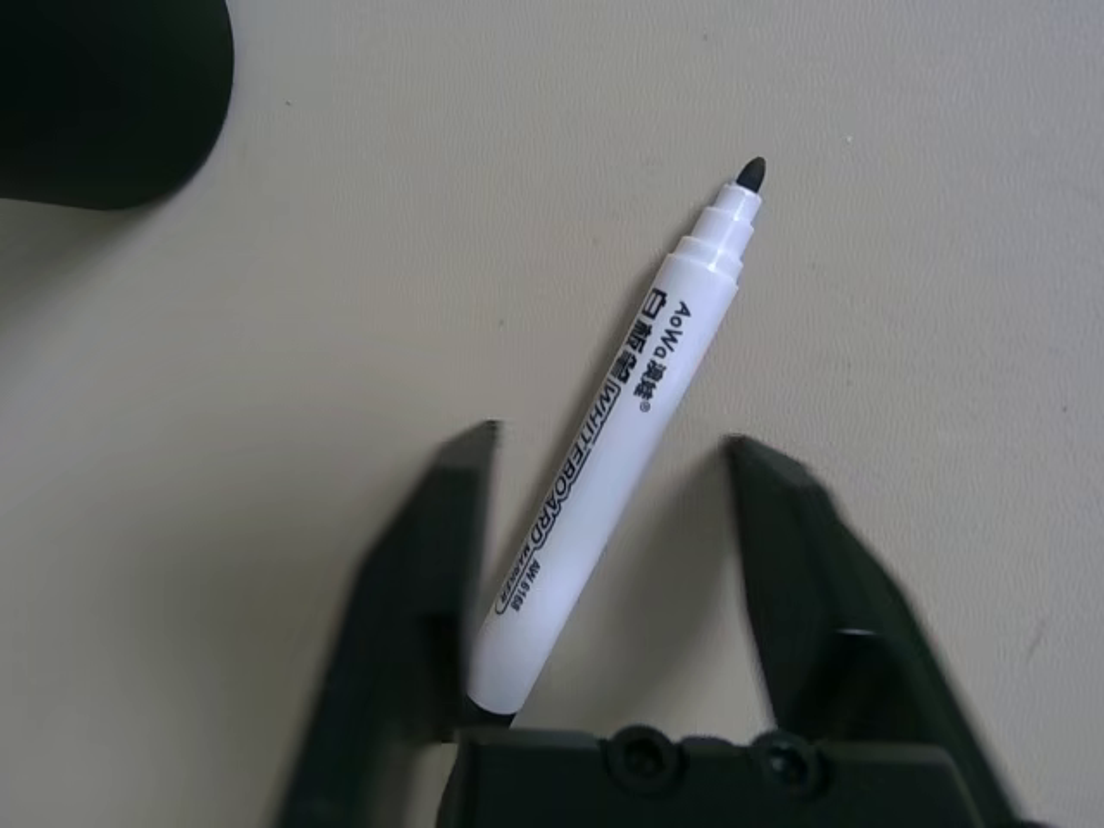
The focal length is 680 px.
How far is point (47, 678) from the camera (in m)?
0.179
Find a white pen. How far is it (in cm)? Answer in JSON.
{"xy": [616, 445], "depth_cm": 12.6}
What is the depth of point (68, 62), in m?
0.105
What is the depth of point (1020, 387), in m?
0.122
